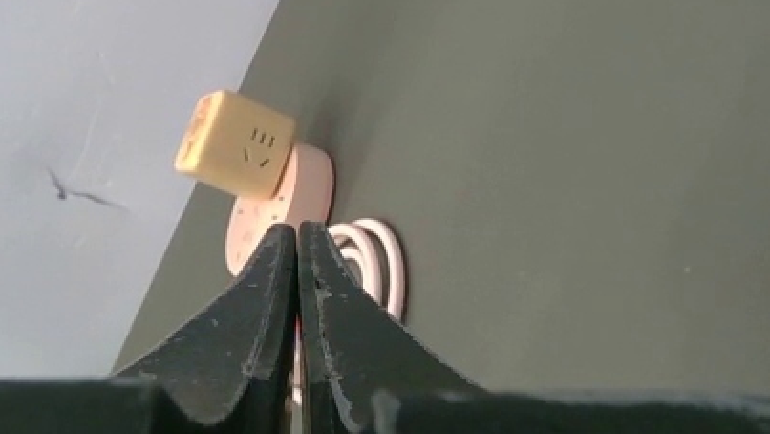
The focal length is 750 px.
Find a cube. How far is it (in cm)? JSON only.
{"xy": [237, 142], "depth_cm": 47.8}
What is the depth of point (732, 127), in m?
0.24
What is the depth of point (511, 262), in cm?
31.2
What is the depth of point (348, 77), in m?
0.53
